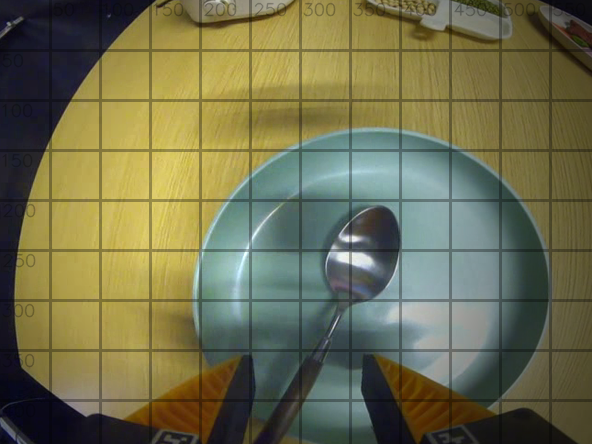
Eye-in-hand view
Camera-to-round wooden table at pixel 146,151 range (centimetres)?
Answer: 24.4 cm
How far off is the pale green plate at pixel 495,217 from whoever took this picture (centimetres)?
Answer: 15.3 cm
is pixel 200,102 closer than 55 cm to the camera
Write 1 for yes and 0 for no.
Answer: 1
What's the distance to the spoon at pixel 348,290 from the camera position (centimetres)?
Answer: 16.6 cm
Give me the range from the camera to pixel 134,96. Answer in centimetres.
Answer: 27.4 cm
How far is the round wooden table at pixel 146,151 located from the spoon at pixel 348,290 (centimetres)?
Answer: 21.9 cm
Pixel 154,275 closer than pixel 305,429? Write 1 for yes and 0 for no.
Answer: 0
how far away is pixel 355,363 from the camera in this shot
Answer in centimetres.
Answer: 15.8 cm
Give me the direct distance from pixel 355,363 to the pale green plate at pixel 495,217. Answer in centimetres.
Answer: 13.3 cm
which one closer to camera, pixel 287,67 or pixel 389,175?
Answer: pixel 389,175
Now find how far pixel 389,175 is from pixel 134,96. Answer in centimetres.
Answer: 28.7 cm
